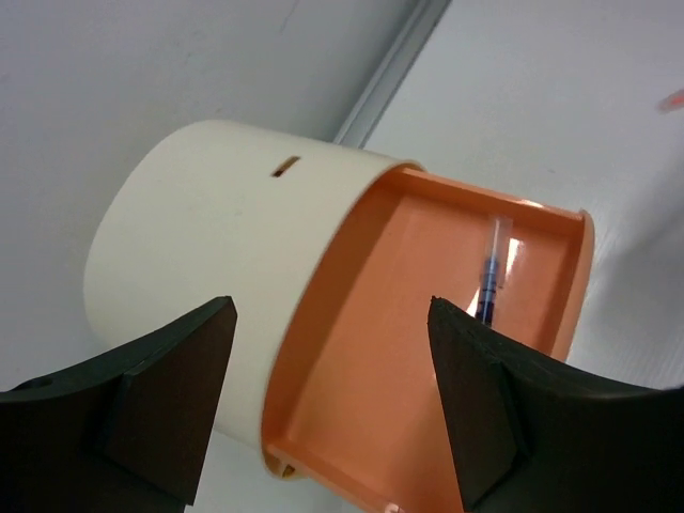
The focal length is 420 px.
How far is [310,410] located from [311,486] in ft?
0.679

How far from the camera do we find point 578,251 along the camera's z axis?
0.221 m

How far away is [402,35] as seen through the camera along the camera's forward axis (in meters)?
0.594

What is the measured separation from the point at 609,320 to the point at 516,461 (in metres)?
0.373

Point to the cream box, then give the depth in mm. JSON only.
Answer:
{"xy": [204, 224], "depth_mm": 244}

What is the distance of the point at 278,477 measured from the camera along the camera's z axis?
9.69 inches

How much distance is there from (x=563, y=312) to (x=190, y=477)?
0.162 meters

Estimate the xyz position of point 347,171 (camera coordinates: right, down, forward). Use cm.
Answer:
(0.1, -4.9, 24.3)

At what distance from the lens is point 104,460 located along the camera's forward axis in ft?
0.235

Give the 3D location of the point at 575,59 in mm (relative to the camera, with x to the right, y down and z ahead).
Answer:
(266, -229, 480)

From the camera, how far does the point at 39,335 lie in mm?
365

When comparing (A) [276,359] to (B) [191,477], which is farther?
(A) [276,359]

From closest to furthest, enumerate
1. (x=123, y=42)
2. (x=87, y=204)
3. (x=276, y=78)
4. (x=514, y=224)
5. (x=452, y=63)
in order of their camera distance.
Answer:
(x=514, y=224)
(x=123, y=42)
(x=87, y=204)
(x=276, y=78)
(x=452, y=63)

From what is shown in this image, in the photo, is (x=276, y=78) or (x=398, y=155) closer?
(x=276, y=78)

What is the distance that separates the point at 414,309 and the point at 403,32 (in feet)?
1.603

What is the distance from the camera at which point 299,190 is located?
0.237m

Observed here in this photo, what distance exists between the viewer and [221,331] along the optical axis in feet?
0.455

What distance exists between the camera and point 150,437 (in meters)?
0.088
